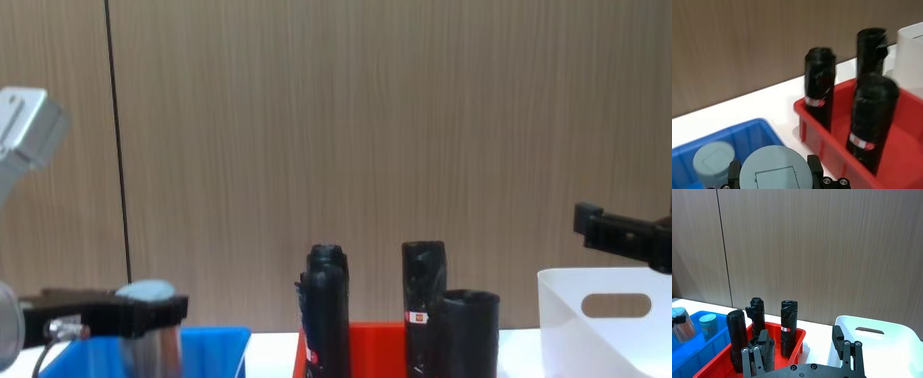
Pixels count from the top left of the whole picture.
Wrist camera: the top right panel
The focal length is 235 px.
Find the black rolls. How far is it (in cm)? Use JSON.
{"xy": [869, 105], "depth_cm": 22.9}
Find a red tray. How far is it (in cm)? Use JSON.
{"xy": [918, 147], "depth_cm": 36.3}
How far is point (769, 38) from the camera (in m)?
0.49
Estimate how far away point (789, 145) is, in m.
0.39
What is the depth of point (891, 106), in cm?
22.9
